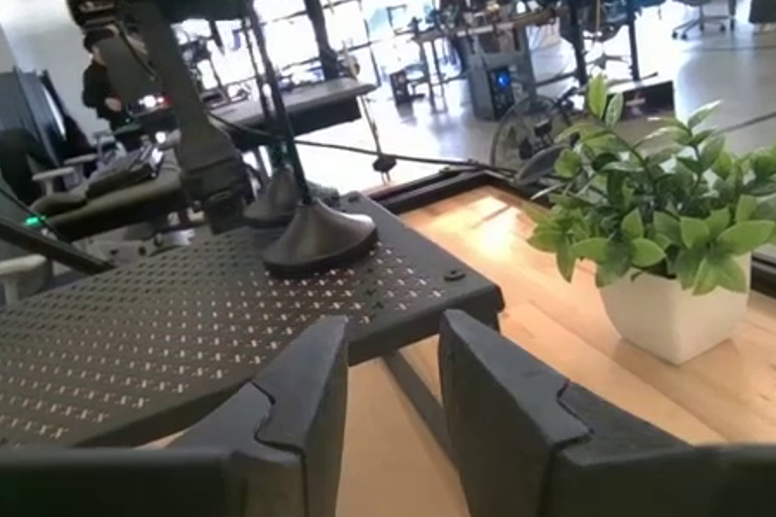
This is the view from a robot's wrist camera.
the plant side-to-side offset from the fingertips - 177 mm to the right.
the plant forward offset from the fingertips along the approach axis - 214 mm.
